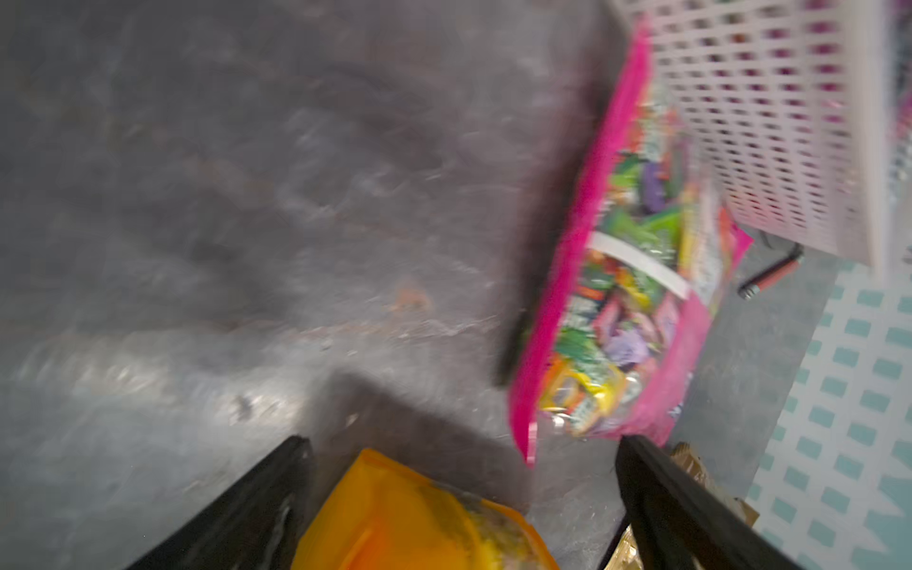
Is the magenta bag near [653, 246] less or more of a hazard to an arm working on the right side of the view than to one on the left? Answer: more
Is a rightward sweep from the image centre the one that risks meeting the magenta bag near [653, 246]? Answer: yes
